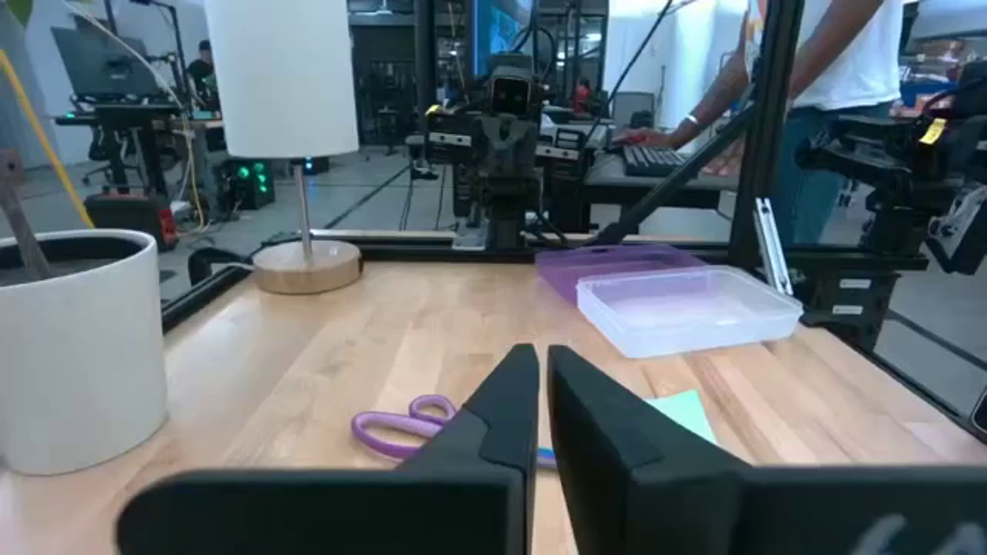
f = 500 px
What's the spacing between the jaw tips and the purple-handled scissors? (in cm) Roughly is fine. Looks like 29 cm.
